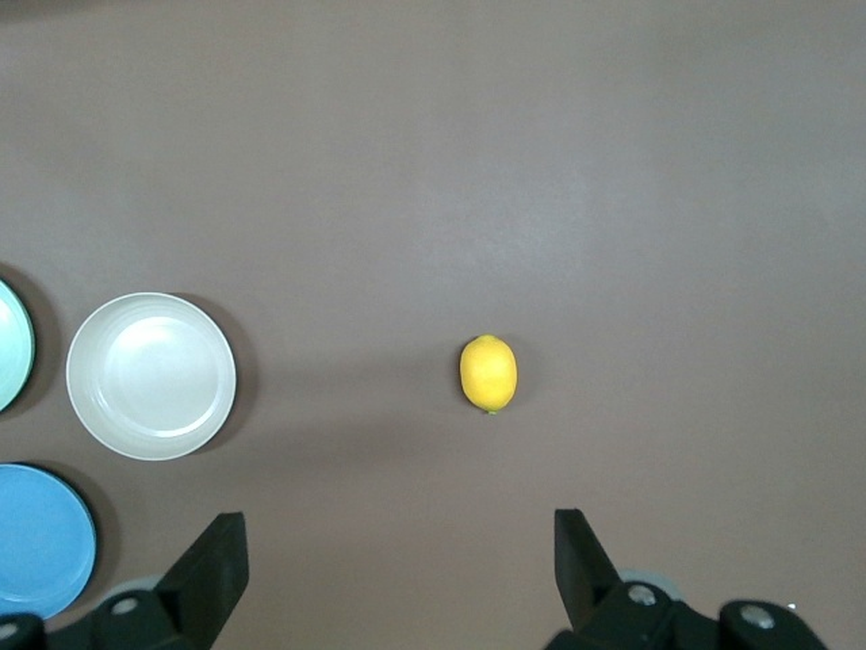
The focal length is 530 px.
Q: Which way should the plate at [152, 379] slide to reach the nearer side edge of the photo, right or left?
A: left
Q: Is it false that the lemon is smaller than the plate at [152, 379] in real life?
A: no
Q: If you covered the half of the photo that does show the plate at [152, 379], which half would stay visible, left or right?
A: right
